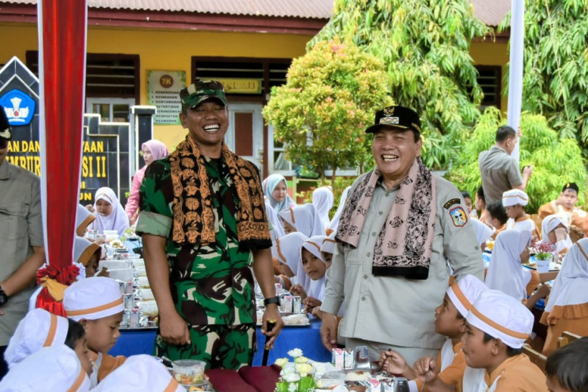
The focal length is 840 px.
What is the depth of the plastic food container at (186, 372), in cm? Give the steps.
Edge pixels: (172, 370), (204, 370)
Real size: about 12.2 cm
Size in the image = 204 - 172 = 32 px
Distance = focal length * real size / size in the image = 840 * 12.2 / 32 = 320.2 cm
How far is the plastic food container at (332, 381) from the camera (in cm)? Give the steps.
Edge pixels: (316, 387), (344, 373)
Real size: about 12.1 cm
Size in the image = sqrt((344 - 316)^2 + (387 - 373)^2) = 31 px
Distance = focal length * real size / size in the image = 840 * 12.1 / 31 = 327.9 cm
